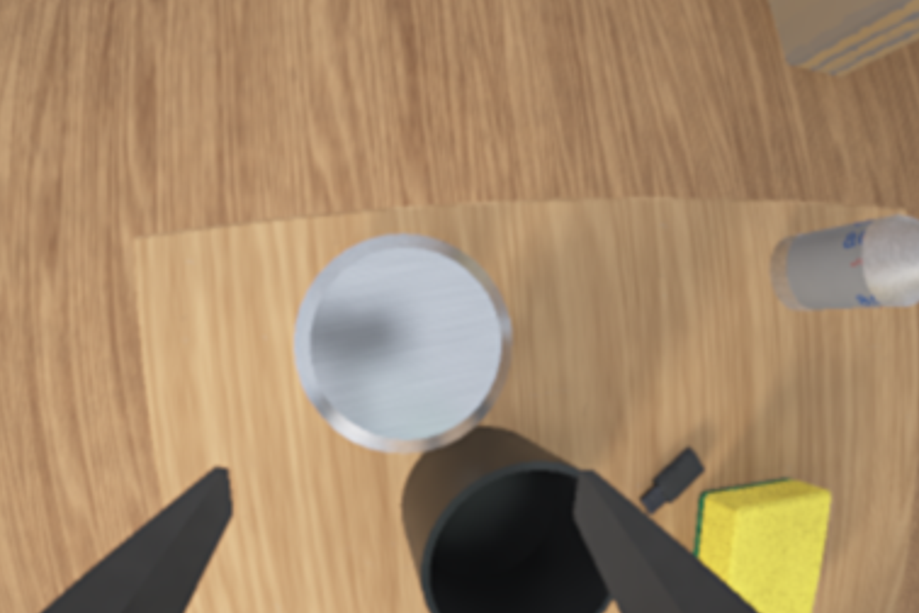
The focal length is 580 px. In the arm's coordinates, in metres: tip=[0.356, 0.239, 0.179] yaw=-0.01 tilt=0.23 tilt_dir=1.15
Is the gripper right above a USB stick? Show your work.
USB stick: at (672, 480)
Spot straight below the gripper: (383, 432)
Gap right in the image ~ 0.149 m
Gap up in the image ~ -0.028 m
Image right, in the arm's axes = (cos(yaw), sin(yaw)) = (cos(-0.01), sin(-0.01)) = (1.000, -0.010)
Image up, in the arm's axes = (-sin(yaw), cos(yaw)) = (0.010, 1.000)
Move = gap right * image right + gap up * image up = 0.149 * (1.000, -0.010) + (-0.028) * (0.010, 1.000) = (0.149, -0.029) m
Goal = tip + move = (0.356, 0.239) + (0.149, -0.029) = (0.505, 0.210) m
Distance to move = sqrt(0.149**2 + (-0.029)**2) = 0.152 m
Lined up (within 0.02 m)? 0.152 >= 0.02, so no
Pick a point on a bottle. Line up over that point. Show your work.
Bottle: at (874, 263)
Spot straight below the gripper: (383, 432)
Gap right in the image ~ 0.221 m
Gap up in the image ~ 0.083 m
Image right, in the arm's axes = (cos(yaw), sin(yaw)) = (cos(-0.01), sin(-0.01)) = (1.000, -0.010)
Image up, in the arm's axes = (-sin(yaw), cos(yaw)) = (0.010, 1.000)
Move = gap right * image right + gap up * image up = 0.221 * (1.000, -0.010) + 0.083 * (0.010, 1.000) = (0.222, 0.081) m
Goal = tip + move = (0.356, 0.239) + (0.222, 0.081) = (0.578, 0.320) m
Distance to move = sqrt(0.222**2 + 0.081**2) = 0.236 m
Lined up already (within 0.02 m)? 0.236 >= 0.02, so no
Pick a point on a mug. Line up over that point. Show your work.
Mug: at (499, 550)
Spot straight below the gripper: (383, 432)
Gap right in the image ~ 0.058 m
Gap up in the image ~ -0.060 m
Image right, in the arm's axes = (cos(yaw), sin(yaw)) = (cos(-0.01), sin(-0.01)) = (1.000, -0.010)
Image up, in the arm's axes = (-sin(yaw), cos(yaw)) = (0.010, 1.000)
Move = gap right * image right + gap up * image up = 0.058 * (1.000, -0.010) + (-0.060) * (0.010, 1.000) = (0.057, -0.061) m
Goal = tip + move = (0.356, 0.239) + (0.057, -0.061) = (0.413, 0.178) m
Distance to move = sqrt(0.057**2 + (-0.061)**2) = 0.083 m
Lined up already (within 0.02 m)? 0.083 >= 0.02, so no
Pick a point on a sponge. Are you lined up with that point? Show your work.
Sponge: at (767, 546)
Spot straight below the gripper: (383, 432)
Gap right in the image ~ 0.198 m
Gap up in the image ~ -0.061 m
Image right, in the arm's axes = (cos(yaw), sin(yaw)) = (cos(-0.01), sin(-0.01)) = (1.000, -0.010)
Image up, in the arm's axes = (-sin(yaw), cos(yaw)) = (0.010, 1.000)
Move = gap right * image right + gap up * image up = 0.198 * (1.000, -0.010) + (-0.061) * (0.010, 1.000) = (0.197, -0.063) m
Goal = tip + move = (0.356, 0.239) + (0.197, -0.063) = (0.553, 0.176) m
Distance to move = sqrt(0.197**2 + (-0.063)**2) = 0.207 m
Lined up (within 0.02 m)? 0.207 >= 0.02, so no
